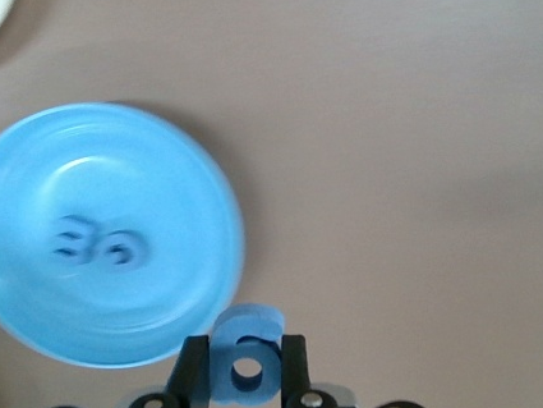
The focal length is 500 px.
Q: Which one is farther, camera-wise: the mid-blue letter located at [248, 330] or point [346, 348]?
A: point [346, 348]
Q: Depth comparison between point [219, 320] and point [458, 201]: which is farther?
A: point [458, 201]
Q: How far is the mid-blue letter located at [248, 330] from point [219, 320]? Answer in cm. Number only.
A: 1.0
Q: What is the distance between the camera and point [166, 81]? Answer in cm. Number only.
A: 34.3
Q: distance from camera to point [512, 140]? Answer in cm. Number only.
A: 35.5
